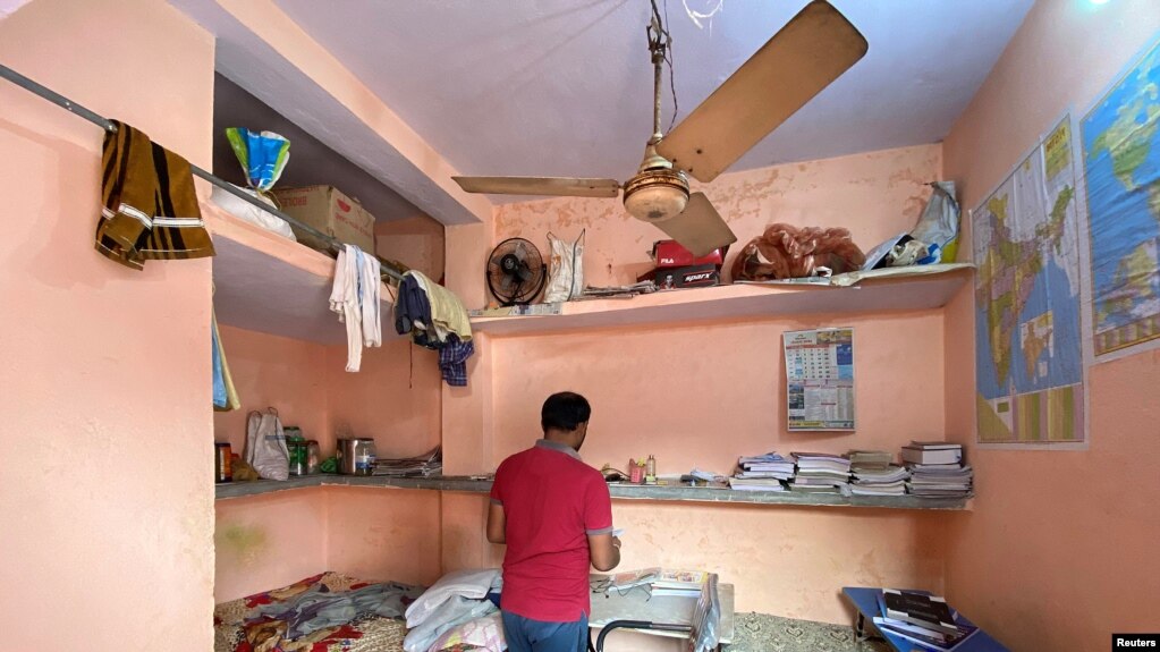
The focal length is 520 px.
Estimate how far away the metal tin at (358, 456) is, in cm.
350.0
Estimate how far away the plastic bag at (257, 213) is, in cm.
185.7
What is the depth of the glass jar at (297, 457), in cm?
342.8
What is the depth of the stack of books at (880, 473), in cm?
248.6
